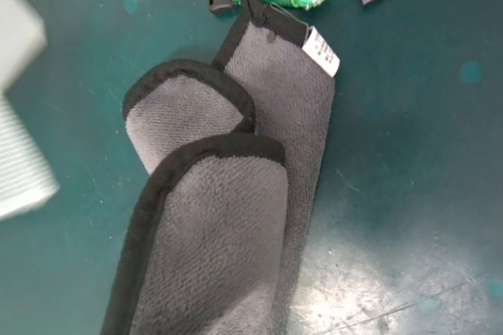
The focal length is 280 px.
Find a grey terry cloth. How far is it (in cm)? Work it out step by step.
Pixel: (185, 103)
Opposite edges: (127, 132), (233, 80)
Size in the image = √((233 − 127)² + (132 − 80)²) = 118 px
Real size ≈ 6.7 cm
Distance = focal length × real size ÷ size in the image = 280 × 6.7 ÷ 118 = 15.9 cm
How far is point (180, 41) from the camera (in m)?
0.186
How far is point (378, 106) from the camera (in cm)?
15.3
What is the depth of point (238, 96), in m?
0.146
